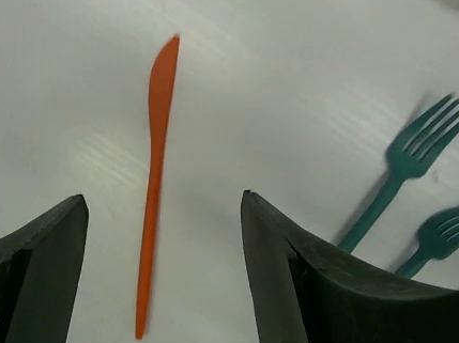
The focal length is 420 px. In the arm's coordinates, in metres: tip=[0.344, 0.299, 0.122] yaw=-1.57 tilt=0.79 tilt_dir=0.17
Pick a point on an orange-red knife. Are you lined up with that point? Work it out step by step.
Orange-red knife: at (161, 88)
Spot straight below the gripper: (199, 162)
Error right in the picture ≈ -0.022 m
Error up in the picture ≈ 0.043 m
Picture right, in the arm's axes = (cos(yaw), sin(yaw)) = (cos(-1.57), sin(-1.57)) = (0.001, -1.000)
Picture up, in the arm's axes = (-sin(yaw), cos(yaw)) = (1.000, 0.001)
Move = error right · picture right + error up · picture up = -0.022 · (0.001, -1.000) + 0.043 · (1.000, 0.001) = (0.043, 0.022) m
Goal = tip + move = (0.344, 0.299) + (0.043, 0.022) = (0.387, 0.321) m
Distance to move = √(0.043² + 0.022²) = 0.048 m
Lined up (within 0.02 m)? 0.048 ≥ 0.02, so no
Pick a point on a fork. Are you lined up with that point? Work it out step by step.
Fork: at (453, 227)
Spot straight below the gripper: (199, 162)
Error right in the picture ≈ 0.140 m
Error up in the picture ≈ -0.034 m
Picture right, in the arm's axes = (cos(yaw), sin(yaw)) = (cos(-1.57), sin(-1.57)) = (0.001, -1.000)
Picture up, in the arm's axes = (-sin(yaw), cos(yaw)) = (1.000, 0.001)
Move = error right · picture right + error up · picture up = 0.140 · (0.001, -1.000) + (-0.034) · (1.000, 0.001) = (-0.034, -0.140) m
Goal = tip + move = (0.344, 0.299) + (-0.034, -0.140) = (0.310, 0.159) m
Distance to move = √((-0.034)² + (-0.140)²) = 0.144 m
Lined up (within 0.02 m)? 0.144 ≥ 0.02, so no
